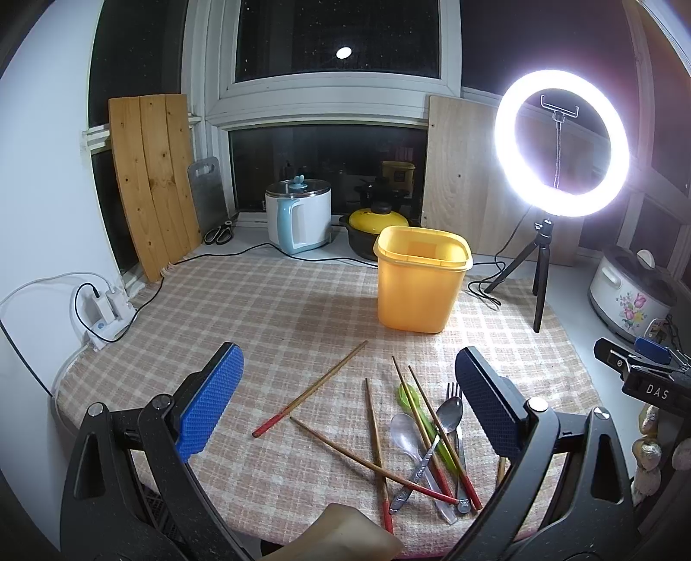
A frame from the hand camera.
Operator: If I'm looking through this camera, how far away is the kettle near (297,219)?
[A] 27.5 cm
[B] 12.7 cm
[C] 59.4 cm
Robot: [C]
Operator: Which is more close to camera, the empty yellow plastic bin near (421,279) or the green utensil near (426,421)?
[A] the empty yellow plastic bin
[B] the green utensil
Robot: [B]
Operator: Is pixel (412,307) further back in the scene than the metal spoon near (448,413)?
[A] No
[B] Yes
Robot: [B]
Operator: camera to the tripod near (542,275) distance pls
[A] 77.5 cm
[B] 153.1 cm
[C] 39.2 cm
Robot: [C]
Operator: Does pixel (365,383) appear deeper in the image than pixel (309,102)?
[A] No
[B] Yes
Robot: [A]
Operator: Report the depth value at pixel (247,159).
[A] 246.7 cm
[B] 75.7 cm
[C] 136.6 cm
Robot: [B]
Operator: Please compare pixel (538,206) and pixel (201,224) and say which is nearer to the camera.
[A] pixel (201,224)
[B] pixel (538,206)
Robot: [B]
